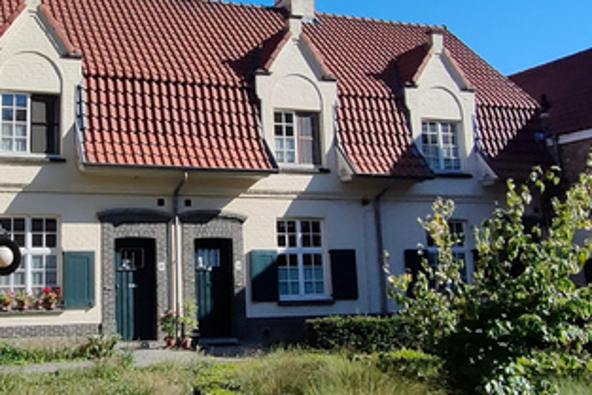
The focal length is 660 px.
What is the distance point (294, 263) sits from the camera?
1740 cm

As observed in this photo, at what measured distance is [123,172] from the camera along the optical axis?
14783 millimetres

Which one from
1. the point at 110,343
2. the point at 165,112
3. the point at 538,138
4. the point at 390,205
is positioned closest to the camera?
the point at 110,343

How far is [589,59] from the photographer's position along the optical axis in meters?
25.7

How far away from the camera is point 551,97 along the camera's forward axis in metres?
24.9

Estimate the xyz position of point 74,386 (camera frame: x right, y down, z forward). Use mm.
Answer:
(-3257, 2814, 9219)

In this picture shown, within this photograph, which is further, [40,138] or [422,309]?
[40,138]

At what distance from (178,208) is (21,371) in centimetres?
598

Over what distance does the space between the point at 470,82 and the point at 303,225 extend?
735 cm

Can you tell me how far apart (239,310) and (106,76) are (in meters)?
6.51

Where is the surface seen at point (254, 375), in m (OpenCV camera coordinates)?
(-0.56, 2.28, 8.47)

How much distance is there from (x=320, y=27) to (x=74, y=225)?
1128 centimetres

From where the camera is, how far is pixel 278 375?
8.41 meters

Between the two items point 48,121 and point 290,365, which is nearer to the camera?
point 290,365

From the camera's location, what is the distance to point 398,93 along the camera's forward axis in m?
20.0

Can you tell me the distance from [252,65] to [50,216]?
692 centimetres

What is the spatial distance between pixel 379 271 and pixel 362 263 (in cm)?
51

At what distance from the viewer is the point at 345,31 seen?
73.8 ft

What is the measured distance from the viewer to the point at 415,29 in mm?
24478

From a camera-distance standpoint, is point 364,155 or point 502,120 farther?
point 502,120

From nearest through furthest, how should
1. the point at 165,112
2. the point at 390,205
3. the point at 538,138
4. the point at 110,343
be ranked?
the point at 110,343 < the point at 165,112 < the point at 390,205 < the point at 538,138

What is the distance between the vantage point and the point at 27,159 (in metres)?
13.9

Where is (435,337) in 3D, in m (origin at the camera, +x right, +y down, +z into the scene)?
(1.50, 1.61, 8.06)
